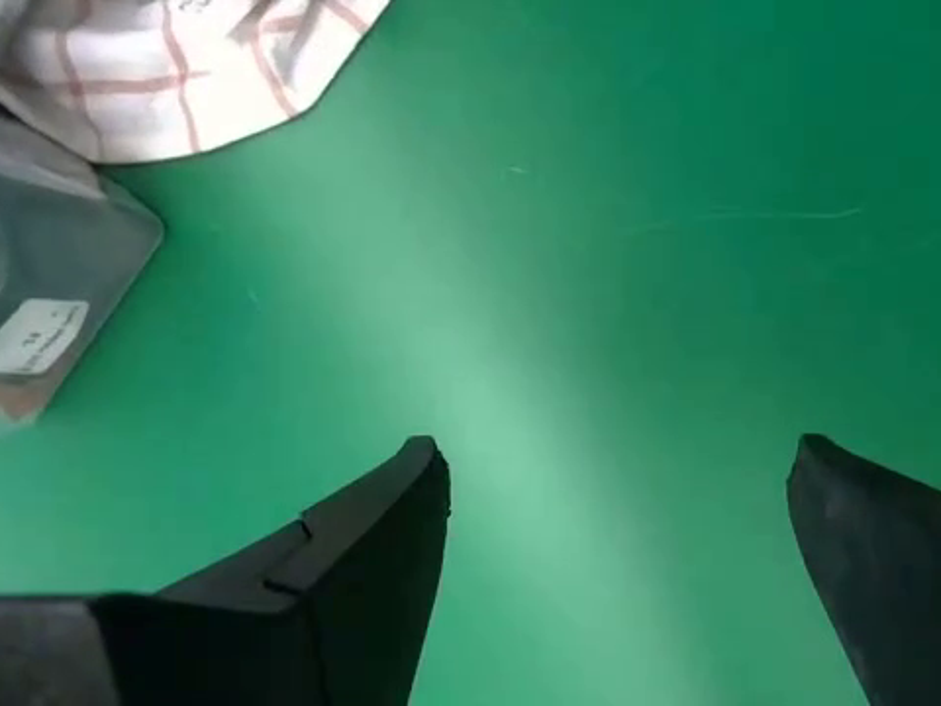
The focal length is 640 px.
the white towel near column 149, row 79 left/right of gripper: left
wrist cam up-down from the gripper axis to the white towel: up 0.08 meters
